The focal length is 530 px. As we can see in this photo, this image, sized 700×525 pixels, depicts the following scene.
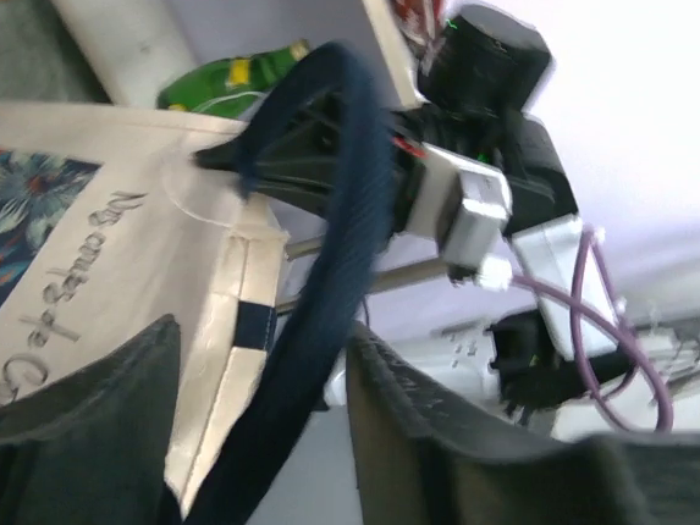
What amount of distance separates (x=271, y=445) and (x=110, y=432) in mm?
51

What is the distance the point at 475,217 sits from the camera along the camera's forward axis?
29.0 centimetres

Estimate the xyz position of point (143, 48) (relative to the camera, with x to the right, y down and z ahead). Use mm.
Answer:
(-245, -254, 598)

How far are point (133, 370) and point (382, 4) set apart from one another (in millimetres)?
468

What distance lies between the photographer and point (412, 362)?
60.6 centimetres

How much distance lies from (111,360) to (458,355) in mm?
521

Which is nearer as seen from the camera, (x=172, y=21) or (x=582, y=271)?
(x=582, y=271)

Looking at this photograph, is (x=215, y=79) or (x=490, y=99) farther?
(x=215, y=79)

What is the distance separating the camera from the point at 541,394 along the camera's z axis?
1.844 feet

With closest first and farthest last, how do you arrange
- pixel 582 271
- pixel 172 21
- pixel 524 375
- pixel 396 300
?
pixel 582 271, pixel 524 375, pixel 172 21, pixel 396 300

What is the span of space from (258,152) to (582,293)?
1.014 ft

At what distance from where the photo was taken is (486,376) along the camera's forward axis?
575 mm

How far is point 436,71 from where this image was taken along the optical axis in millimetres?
362

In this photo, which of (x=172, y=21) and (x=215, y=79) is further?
(x=172, y=21)

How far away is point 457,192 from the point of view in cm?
30.3

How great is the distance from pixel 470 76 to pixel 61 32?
1.582ft

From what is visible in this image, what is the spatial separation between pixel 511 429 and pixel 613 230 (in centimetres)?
86.0

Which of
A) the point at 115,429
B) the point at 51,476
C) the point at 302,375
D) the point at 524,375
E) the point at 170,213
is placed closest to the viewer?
the point at 51,476

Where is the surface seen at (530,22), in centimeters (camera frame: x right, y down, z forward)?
(21.5, -29.0, 66.6)

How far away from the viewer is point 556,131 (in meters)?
0.76

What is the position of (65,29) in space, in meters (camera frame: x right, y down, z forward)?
(-0.330, -0.271, 0.573)

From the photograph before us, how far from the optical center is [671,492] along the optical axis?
34 millimetres

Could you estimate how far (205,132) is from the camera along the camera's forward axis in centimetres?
33.9
